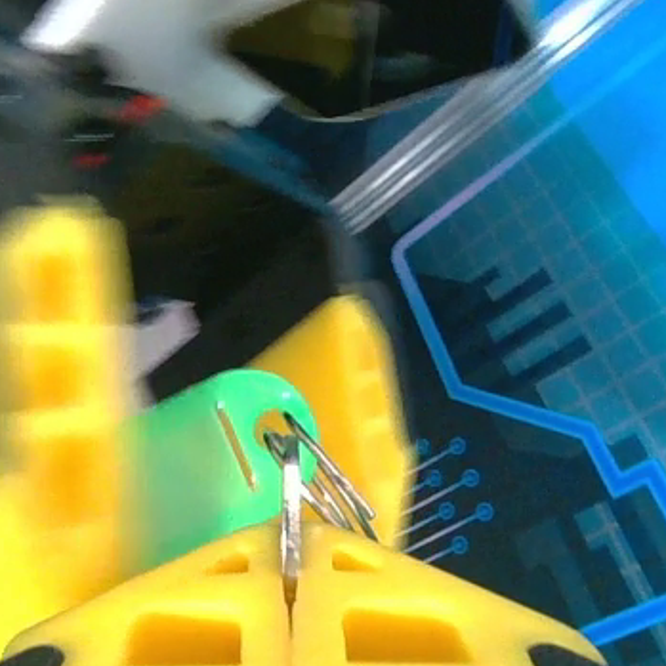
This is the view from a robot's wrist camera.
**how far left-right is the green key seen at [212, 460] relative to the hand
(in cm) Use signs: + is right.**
-1.2

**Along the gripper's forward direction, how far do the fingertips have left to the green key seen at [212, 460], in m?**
0.025

